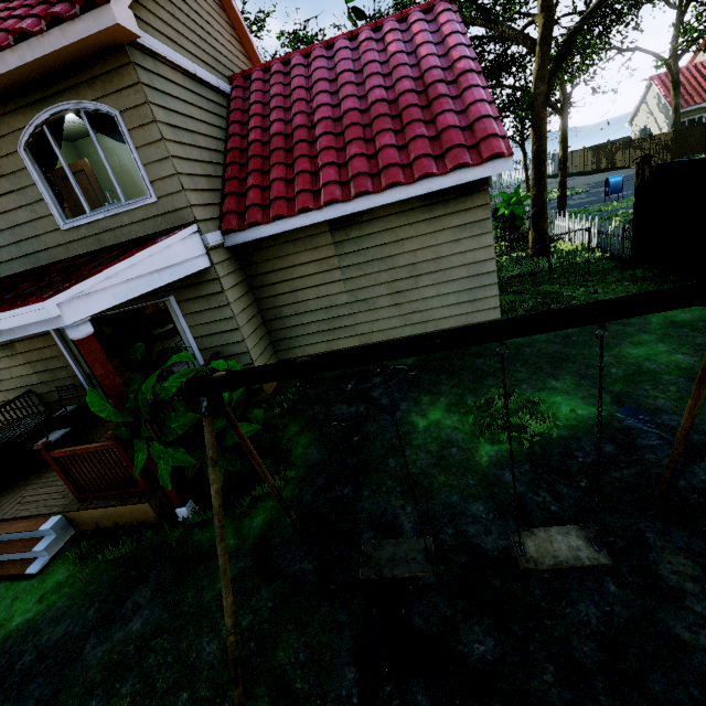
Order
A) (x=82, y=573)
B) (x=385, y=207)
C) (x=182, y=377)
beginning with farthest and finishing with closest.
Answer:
1. (x=385, y=207)
2. (x=82, y=573)
3. (x=182, y=377)

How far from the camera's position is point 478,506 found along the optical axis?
12.5ft

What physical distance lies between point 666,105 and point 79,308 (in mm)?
46481

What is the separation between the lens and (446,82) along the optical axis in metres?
6.59

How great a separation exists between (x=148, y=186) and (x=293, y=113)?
340 cm

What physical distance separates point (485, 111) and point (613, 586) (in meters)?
6.73

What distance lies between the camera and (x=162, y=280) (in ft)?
16.5

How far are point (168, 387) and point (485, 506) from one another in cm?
365

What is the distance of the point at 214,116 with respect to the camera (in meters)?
7.41

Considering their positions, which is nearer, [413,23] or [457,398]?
[457,398]

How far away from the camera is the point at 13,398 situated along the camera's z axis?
7641 millimetres

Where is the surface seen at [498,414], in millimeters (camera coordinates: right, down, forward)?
(2068, 873, 5031)

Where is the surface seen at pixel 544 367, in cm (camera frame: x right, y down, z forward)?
(319, 25, 589)

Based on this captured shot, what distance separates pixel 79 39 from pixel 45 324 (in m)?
4.11

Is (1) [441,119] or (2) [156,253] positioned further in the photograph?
(1) [441,119]

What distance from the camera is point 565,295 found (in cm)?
844

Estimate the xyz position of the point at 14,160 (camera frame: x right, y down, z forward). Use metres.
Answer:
(-5.67, -3.23, 5.92)

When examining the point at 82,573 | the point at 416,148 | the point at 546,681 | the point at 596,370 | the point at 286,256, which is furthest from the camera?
the point at 286,256

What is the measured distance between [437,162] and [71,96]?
230 inches

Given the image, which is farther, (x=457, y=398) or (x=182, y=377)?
(x=457, y=398)

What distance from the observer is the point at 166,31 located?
6.16 m

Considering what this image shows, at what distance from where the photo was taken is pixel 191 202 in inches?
235

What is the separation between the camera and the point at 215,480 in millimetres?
2270
